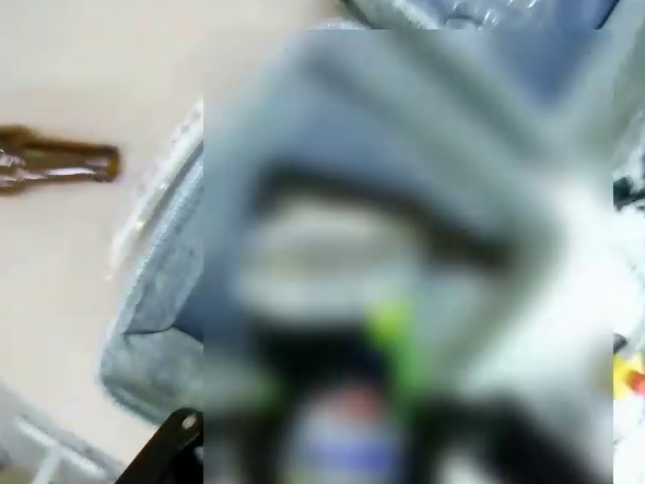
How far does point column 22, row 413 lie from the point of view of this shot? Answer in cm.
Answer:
31.4 cm
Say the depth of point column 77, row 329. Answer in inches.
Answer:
11.7 in
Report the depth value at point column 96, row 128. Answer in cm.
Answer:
25.7 cm
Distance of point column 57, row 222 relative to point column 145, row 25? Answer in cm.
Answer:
16.8 cm
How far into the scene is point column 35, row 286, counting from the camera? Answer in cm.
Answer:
28.1 cm
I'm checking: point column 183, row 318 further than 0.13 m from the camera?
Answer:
yes
